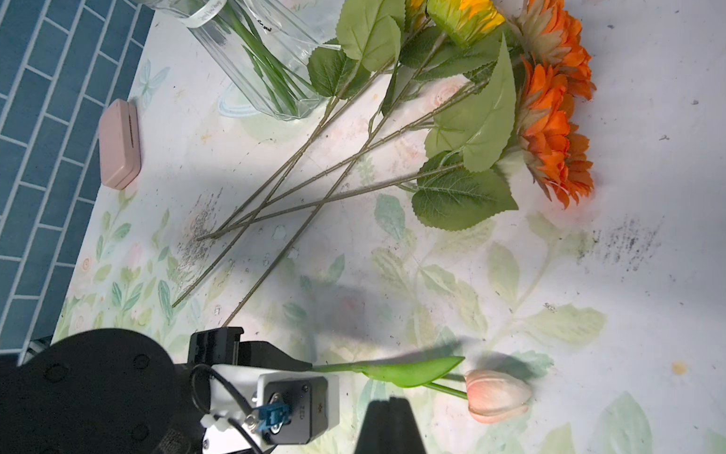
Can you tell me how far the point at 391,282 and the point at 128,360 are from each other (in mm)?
215

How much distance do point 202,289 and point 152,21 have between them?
2.105ft

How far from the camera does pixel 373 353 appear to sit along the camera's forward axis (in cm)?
30.1

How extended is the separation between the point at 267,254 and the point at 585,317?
12.95 inches

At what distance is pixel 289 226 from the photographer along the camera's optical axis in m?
0.39

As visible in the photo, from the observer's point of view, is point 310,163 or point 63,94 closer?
point 310,163

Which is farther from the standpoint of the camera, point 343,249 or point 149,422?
point 343,249

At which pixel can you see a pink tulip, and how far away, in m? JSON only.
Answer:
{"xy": [497, 395], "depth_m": 0.223}

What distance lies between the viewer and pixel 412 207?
1.041 feet

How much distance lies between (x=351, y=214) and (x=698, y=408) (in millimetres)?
304

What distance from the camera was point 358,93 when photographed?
1.226 feet

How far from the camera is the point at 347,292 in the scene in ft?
1.08

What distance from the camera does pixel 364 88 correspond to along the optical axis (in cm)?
37.4

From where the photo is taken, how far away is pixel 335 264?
0.34 metres

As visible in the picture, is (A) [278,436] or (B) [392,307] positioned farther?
(B) [392,307]

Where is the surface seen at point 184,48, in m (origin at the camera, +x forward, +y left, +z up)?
(0.604, 0.323, 0.303)

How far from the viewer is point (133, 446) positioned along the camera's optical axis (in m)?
0.13

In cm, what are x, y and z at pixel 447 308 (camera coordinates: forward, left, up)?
(27.9, -7.6, -6.8)
